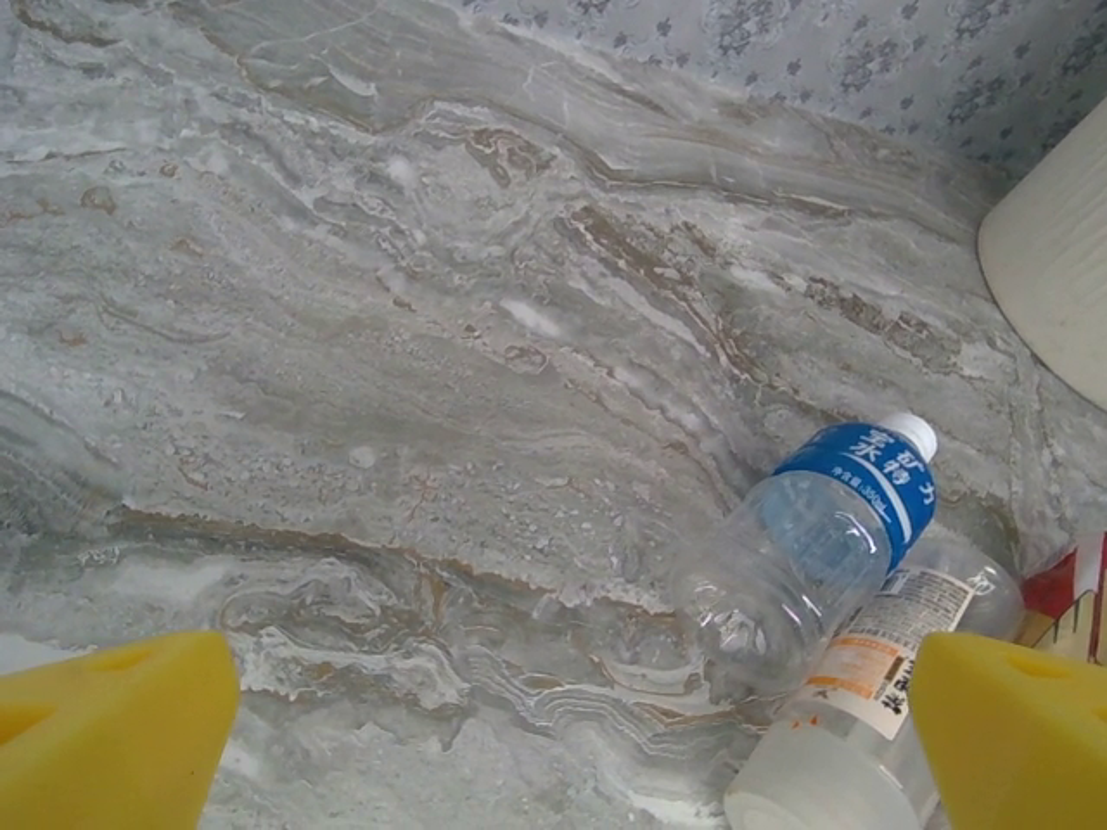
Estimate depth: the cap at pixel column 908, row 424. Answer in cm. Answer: Maybe 32.9 centimeters.
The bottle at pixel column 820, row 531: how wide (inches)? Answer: 2.5 inches or so.
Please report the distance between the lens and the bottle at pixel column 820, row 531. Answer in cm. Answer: About 27.4 centimeters from the camera.
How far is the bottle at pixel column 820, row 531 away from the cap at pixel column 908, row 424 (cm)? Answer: That's roughly 9.4 centimeters.
